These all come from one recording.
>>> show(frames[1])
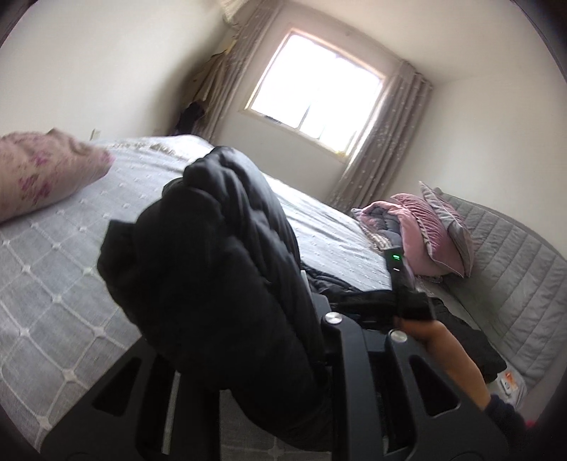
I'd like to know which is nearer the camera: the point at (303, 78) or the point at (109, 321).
the point at (109, 321)
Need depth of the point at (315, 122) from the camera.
2.51 m
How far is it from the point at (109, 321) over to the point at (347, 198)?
2.65 m
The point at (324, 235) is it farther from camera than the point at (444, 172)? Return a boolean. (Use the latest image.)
false
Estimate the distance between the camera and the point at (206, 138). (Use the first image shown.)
2.24 m
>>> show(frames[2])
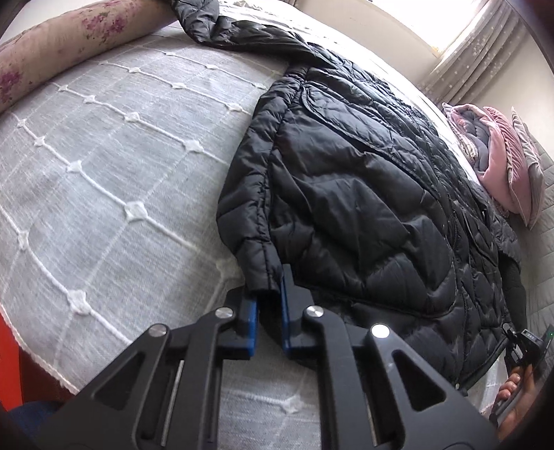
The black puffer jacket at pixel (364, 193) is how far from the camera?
0.14 m
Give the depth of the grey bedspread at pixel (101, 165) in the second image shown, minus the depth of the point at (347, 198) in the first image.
-2.44 m
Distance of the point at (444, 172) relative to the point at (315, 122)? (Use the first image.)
1.67 m
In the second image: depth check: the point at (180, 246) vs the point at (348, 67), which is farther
the point at (348, 67)
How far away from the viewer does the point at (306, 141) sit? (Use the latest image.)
0.16 m
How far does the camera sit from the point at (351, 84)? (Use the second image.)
0.27 m
